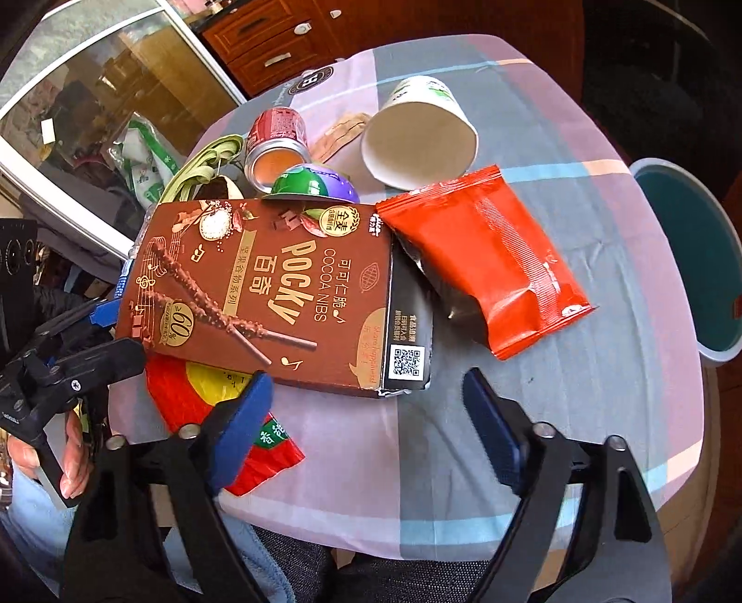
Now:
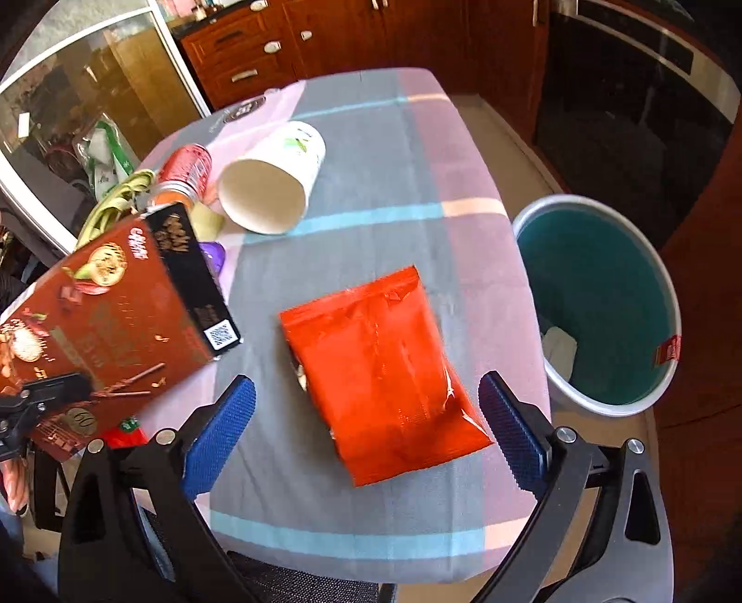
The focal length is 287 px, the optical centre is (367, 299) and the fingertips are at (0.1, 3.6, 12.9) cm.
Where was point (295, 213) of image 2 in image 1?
[455, 165]
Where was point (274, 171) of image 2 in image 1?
[441, 116]
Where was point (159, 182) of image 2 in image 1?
[257, 143]
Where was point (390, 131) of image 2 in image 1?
[496, 92]
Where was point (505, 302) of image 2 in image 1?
[658, 253]
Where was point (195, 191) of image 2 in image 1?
[305, 149]
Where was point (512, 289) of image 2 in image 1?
[660, 242]
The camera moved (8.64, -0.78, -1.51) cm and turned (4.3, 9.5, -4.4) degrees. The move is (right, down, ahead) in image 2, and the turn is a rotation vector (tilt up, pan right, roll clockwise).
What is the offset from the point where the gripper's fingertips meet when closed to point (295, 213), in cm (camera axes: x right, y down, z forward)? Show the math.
Match in image 1: (455, 165)
Lens distortion: too large to triangulate
Depth ≈ 19.3 cm
Right of the camera ≈ -5.1 cm
Down from the camera ≈ -6.1 cm
From the fingertips = (right, down, depth) − fingertips = (-5.1, -6.1, 19.3) − (0.1, 3.6, 12.9) = (-5.2, -9.7, 6.4) cm
If I closed now, would that point be between the fingertips? no
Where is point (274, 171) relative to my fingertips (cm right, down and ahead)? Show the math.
Match in image 1: (441, 116)
Lens distortion: too large to triangulate
Depth ≈ 16.2 cm
Right of the camera ≈ -5.9 cm
Down from the camera ≈ -8.1 cm
From the fingertips = (right, down, depth) − fingertips = (-5.9, -8.1, 16.2) − (0.1, 3.6, 12.9) = (-6.0, -11.7, 3.3) cm
If I closed now, would that point be between the fingertips? no
